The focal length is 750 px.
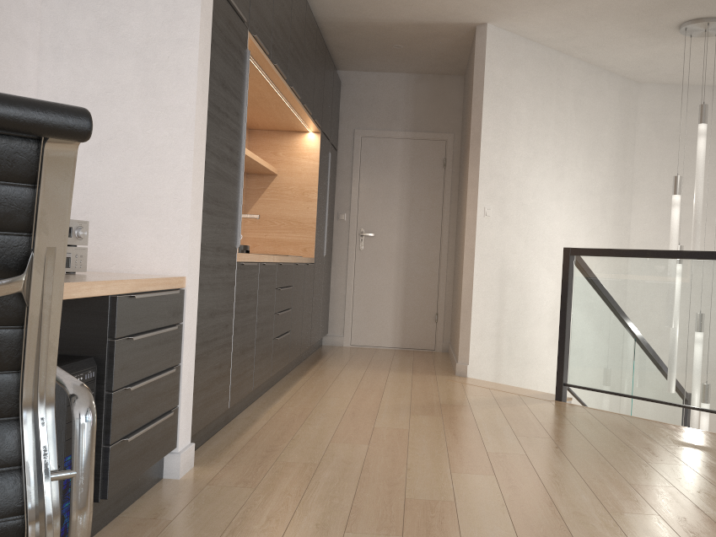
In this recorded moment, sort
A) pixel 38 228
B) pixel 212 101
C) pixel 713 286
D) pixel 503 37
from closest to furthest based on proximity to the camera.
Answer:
pixel 38 228
pixel 212 101
pixel 713 286
pixel 503 37

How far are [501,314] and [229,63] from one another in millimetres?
3391

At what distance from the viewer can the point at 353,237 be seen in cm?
733

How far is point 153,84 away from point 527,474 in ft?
6.97

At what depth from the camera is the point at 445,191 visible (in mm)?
7256

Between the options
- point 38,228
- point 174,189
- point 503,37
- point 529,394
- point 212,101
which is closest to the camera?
point 38,228

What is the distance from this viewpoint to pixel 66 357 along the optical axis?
2.13m

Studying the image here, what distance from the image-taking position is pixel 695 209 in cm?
524

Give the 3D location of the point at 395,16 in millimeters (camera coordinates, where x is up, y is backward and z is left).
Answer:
(1901, -5634, -281)

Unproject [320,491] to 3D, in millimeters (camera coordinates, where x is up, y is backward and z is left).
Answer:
(-807, -2707, 133)

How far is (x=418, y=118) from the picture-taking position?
7.28 metres

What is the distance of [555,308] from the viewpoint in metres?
6.37

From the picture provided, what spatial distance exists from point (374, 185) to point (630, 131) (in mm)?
2497

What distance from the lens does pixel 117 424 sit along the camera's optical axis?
2.23 m

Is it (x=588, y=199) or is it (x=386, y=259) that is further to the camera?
(x=386, y=259)

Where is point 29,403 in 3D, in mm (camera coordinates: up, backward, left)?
(-163, -921, 398)

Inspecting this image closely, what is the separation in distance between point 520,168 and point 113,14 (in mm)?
3870

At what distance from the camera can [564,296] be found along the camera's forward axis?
4813 millimetres

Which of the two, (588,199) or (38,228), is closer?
(38,228)

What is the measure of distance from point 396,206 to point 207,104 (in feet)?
14.6

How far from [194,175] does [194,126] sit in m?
0.18

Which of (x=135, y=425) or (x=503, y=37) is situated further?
(x=503, y=37)

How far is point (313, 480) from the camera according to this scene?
285 cm
